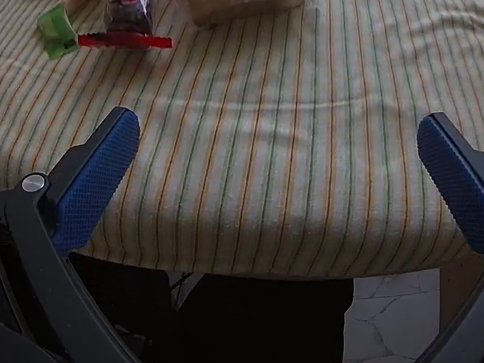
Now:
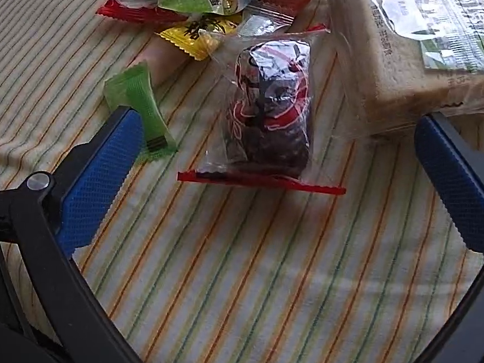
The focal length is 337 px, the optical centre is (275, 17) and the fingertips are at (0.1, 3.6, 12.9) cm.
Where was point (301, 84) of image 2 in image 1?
out of view
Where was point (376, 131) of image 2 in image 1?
[195, 17]
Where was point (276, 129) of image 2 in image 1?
[128, 4]
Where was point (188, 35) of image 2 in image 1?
out of view
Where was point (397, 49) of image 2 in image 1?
out of view
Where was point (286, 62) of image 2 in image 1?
out of view
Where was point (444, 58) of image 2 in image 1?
out of view
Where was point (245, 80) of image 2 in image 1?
out of view
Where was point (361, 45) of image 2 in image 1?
out of view
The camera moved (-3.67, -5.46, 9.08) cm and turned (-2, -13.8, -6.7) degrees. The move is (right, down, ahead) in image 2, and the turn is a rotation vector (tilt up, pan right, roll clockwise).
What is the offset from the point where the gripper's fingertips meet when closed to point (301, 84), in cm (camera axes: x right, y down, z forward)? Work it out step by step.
In image 1: out of view, so can't triangulate
Estimated depth: about 11.0 cm
Right of the camera = (x - centre x) * depth / focal length = (301 - 275) * 11.0 / 337 = 0.8 cm
Down from the camera = (y - centre y) * depth / focal length = (84 - 17) * 11.0 / 337 = 2.2 cm
Offset = (right, down, depth) - fingertips = (0.8, 2.2, 11.0) - (0.1, 3.6, 12.9) = (0.7, -1.4, -1.9) cm
If I closed now, would that point be between the fingertips? no
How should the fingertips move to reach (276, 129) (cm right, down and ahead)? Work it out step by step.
In image 1: (128, 4)
Lens distortion: noticeable, but triangulation still works here
With the camera's turn undone = (128, 4) rotated by (2, 13.8, 6.7) degrees = (220, -18)
Disparity in y = -18 - 129 = -147 px
Pixels from centre = -18 - 17 = -35 px
Depth = (focal length * move down - pixels from centre * move ahead) / disparity = (337 * (-5.46) - (-35) * 9.08) / (-147) = (-1840.02 - (-317.8)) / (-147) = -1522.22 / (-147) = 10.4 cm
Right of the camera = (x - centre x) * depth / focal length = (276 - 275) * 10.4 / 337 = 0.0 cm
Down from the camera = (y - centre y) * depth / focal length = (129 - 17) * 10.4 / 337 = 3.5 cm
Offset = (right, down, depth) - fingertips = (0.0, 3.5, 10.4) - (0.1, 3.6, 12.9) = (-0.1, -0.1, -2.5) cm
If I closed now, would that point be between the fingertips? maybe
